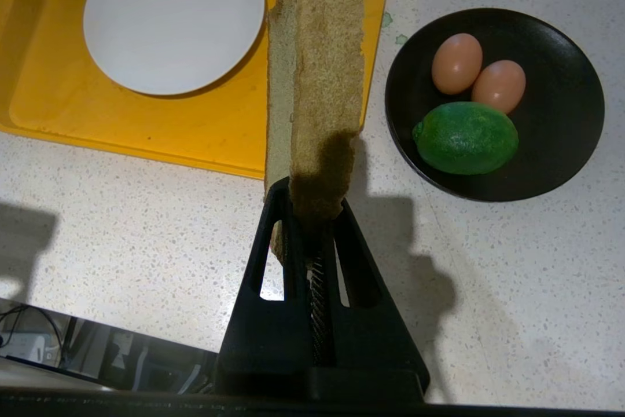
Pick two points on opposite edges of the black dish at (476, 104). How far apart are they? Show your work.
Physical size ≈ 20.3 cm
Edges: (385, 104), (604, 104)
Apparent size = 604 − 385 = 219 px
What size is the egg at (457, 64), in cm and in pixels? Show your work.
Physical size ≈ 4.3 cm
Edges: (435, 53), (477, 74)
Apparent size = √((477 − 435)² + (74 − 53)²) = 47 px
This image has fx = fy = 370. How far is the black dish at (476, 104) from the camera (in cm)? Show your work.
Distance from the camera = focal length × physical size / apparent size = 370 × 20.3 / 219 = 34.3 cm
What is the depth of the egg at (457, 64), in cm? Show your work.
Distance from the camera = focal length × physical size / apparent size = 370 × 4.3 / 47 = 33.9 cm
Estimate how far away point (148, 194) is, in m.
0.395
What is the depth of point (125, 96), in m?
0.415
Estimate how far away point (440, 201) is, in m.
0.368
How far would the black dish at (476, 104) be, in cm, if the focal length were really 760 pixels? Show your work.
Distance from the camera = focal length × physical size / apparent size = 760 × 20.3 / 219 = 70.4 cm
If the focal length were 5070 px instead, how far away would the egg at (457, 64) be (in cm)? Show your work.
Distance from the camera = focal length × physical size / apparent size = 5070 × 4.3 / 47 = 463.9 cm
